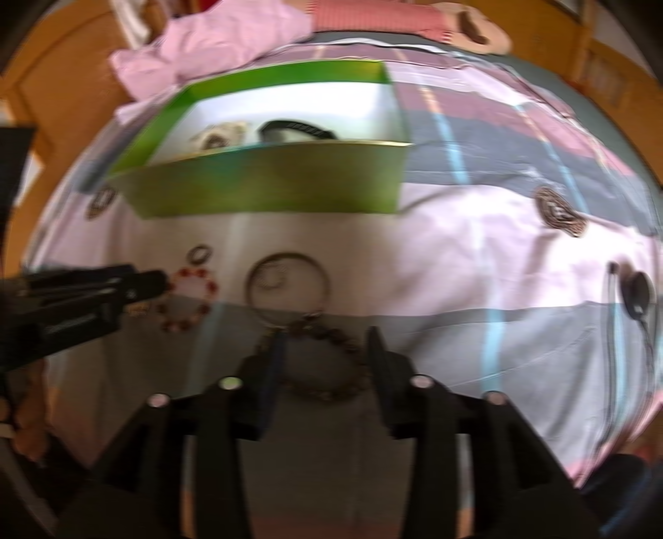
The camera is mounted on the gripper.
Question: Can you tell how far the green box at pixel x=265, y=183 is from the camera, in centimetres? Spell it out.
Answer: eighteen centimetres

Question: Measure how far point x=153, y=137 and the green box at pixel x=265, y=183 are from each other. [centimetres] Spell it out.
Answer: nineteen centimetres

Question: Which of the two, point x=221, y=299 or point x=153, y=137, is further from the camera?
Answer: point x=153, y=137

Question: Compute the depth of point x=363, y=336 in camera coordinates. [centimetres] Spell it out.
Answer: sixteen centimetres

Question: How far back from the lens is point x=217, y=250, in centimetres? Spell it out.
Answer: twenty centimetres

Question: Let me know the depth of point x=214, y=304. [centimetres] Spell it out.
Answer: eighteen centimetres

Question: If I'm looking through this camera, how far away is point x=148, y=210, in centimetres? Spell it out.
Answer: twenty-two centimetres

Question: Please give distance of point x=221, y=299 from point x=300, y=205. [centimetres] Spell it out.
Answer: ten centimetres

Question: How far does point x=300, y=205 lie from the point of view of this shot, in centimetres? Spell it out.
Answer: twenty-one centimetres

